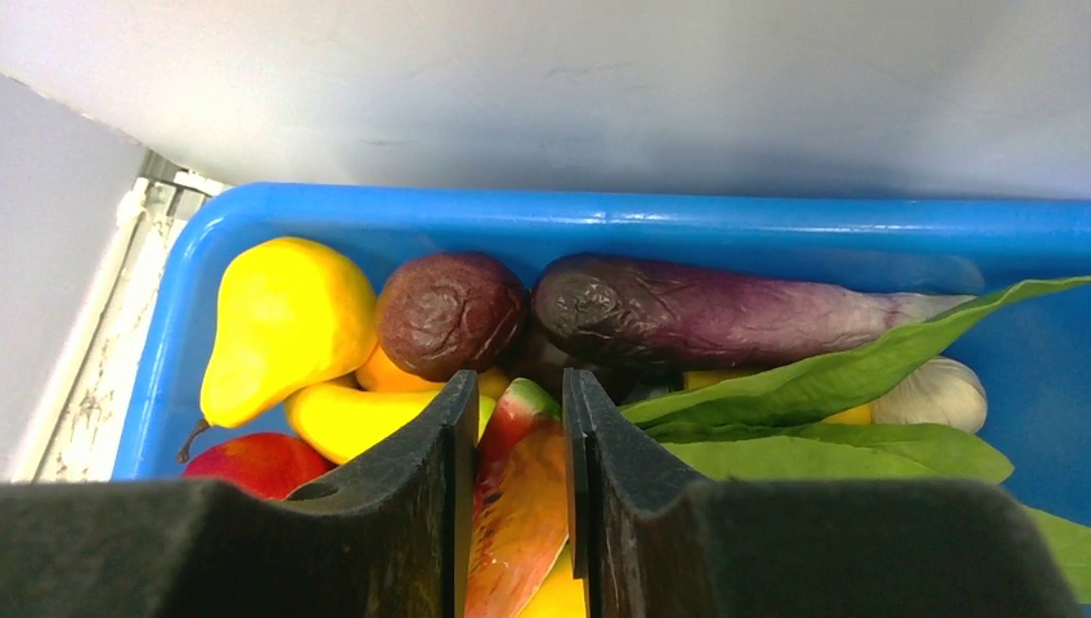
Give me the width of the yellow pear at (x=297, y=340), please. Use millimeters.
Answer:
71 millimetres
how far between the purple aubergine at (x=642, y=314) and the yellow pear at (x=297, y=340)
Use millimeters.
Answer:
142 millimetres
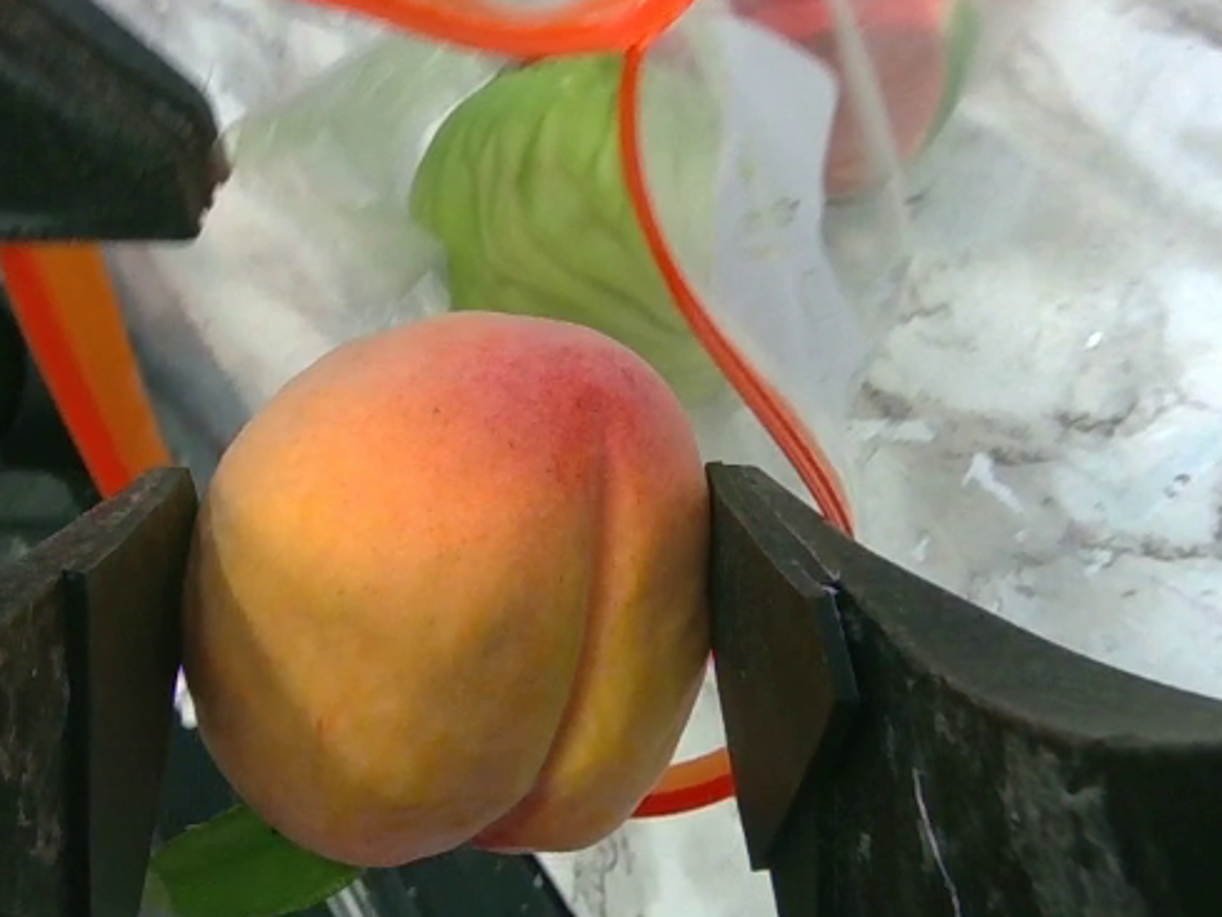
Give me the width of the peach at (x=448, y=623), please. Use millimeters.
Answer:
62 millimetres
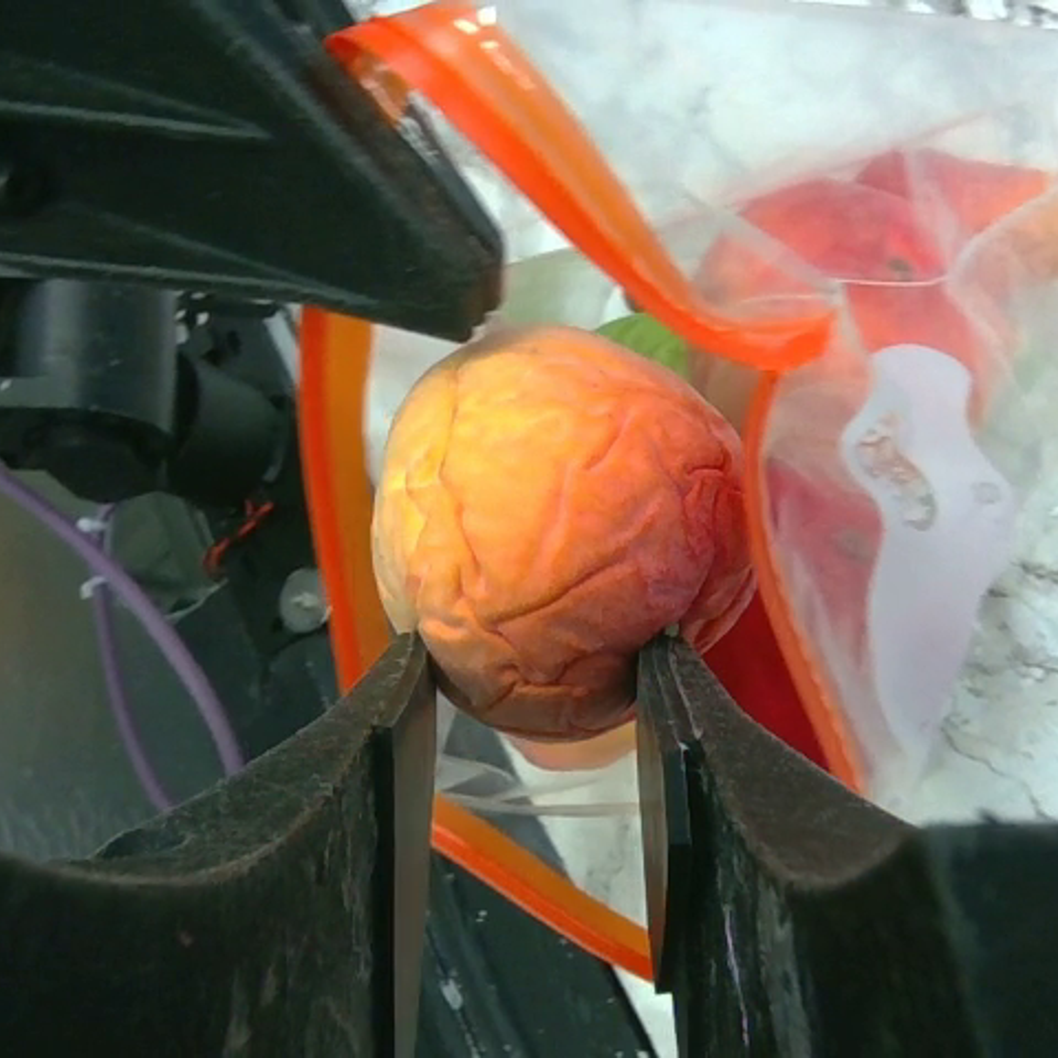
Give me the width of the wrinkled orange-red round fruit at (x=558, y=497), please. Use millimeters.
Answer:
52 millimetres
